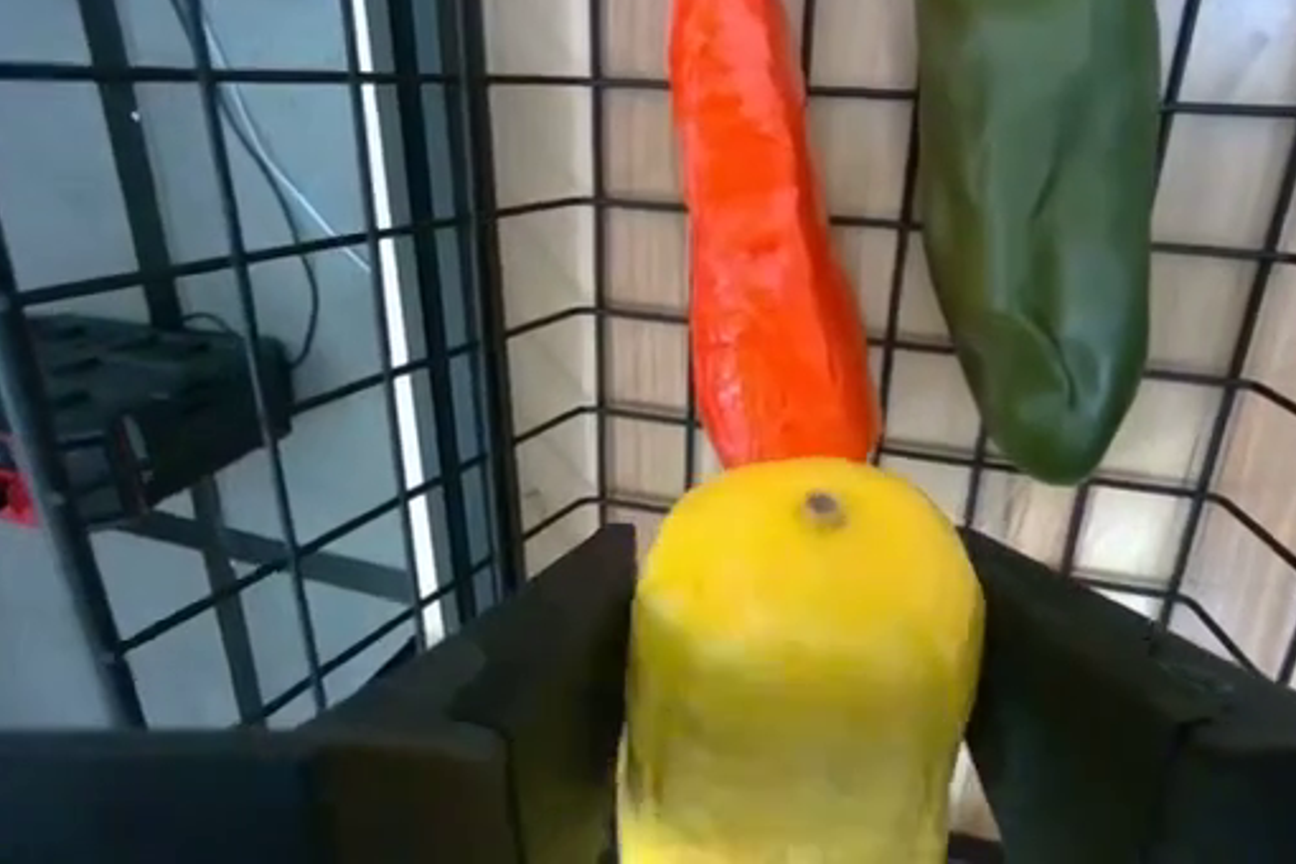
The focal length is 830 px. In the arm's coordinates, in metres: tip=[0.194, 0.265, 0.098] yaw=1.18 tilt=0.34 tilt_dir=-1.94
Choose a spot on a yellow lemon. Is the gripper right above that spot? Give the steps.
Yellow lemon: at (804, 649)
Going straight down, the gripper lands at: (787, 557)
Gap right in the image ≈ 0.010 m
Gap up in the image ≈ 0.010 m (measured in the arm's xy plane; from this camera angle, the point appears below the landing spot)
Image right, in the arm's axes = (cos(yaw), sin(yaw)) = (cos(1.18), sin(1.18)) = (0.381, 0.925)
Image up, in the arm's axes = (-sin(yaw), cos(yaw)) = (-0.925, 0.381)
Move = gap right * image right + gap up * image up = 0.010 * (0.381, 0.925) + 0.010 * (-0.925, 0.381) = (-0.005, 0.013) m
Target = tip + move = (0.194, 0.265) + (-0.005, 0.013) = (0.189, 0.278) m
Length of the move = sqrt((-0.005)^2 + 0.013^2) = 0.014 m
Lined up (within 0.02 m)? 0.014 < 0.02, so yes
